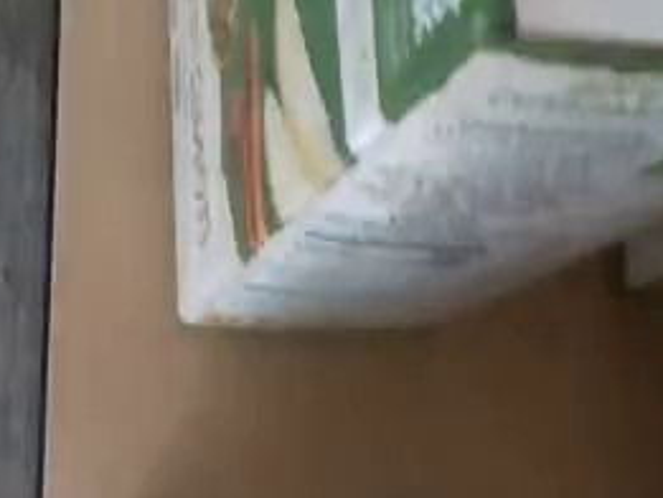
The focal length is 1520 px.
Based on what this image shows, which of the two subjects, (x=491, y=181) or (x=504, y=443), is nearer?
(x=491, y=181)

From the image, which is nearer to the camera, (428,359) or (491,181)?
(491,181)

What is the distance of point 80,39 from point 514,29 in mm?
219

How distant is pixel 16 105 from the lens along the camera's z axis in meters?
0.445

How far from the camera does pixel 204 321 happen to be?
0.350 m

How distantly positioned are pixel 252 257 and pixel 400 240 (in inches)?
1.36

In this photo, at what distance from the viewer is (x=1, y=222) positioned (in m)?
0.436

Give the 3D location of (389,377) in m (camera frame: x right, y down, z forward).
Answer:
(0.014, 0.031, 0.369)

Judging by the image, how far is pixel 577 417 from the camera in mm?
378

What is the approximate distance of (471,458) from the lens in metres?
0.369

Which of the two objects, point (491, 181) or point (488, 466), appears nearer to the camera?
point (491, 181)

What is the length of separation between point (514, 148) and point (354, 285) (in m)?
0.103

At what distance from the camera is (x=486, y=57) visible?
17.4cm

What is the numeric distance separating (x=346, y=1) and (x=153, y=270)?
161 mm

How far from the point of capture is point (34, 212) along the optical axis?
43.9 centimetres

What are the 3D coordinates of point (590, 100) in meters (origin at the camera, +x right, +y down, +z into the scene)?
(0.030, -0.017, 0.186)

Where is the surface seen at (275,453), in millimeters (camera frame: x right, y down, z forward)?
(-13, 48, 358)

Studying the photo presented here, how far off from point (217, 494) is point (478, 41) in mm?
202

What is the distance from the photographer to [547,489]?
1.219 ft

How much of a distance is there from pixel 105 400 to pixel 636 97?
196 millimetres

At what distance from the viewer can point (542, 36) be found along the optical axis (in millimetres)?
171
